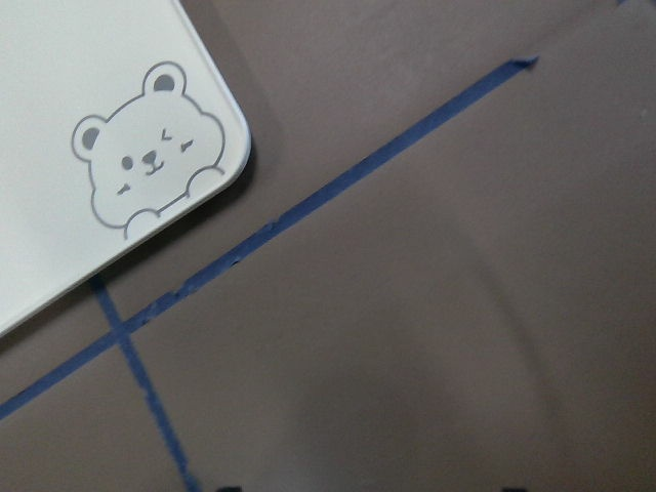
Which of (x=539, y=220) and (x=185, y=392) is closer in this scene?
(x=539, y=220)

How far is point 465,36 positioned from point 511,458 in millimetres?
254

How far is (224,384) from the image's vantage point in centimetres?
31.2

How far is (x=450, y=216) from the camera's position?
0.946ft

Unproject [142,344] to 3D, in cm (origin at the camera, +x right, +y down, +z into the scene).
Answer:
(-12.9, 6.9, 32.8)

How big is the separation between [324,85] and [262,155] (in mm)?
61

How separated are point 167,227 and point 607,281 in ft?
0.913

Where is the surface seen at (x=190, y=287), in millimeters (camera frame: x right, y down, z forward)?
(-95, 29, 323)

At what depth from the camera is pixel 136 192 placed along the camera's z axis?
1.101ft

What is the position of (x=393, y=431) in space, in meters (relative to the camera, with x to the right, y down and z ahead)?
(0.039, 0.113, 0.286)

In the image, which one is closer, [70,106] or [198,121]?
[198,121]

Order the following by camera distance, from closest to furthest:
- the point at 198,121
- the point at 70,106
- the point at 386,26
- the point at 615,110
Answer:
the point at 615,110 < the point at 386,26 < the point at 198,121 < the point at 70,106

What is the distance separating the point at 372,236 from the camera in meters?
0.298

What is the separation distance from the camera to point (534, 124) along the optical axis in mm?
281

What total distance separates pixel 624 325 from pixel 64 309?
36.6cm

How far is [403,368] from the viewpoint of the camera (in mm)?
288

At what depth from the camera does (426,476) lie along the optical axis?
0.918 ft

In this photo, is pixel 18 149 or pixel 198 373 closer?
pixel 198 373

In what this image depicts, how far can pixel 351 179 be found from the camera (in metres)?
0.303

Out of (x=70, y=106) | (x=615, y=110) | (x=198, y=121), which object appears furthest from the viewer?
(x=70, y=106)

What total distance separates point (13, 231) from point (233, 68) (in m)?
0.208

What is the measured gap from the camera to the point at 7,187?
363 mm

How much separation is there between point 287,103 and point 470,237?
14.8 cm
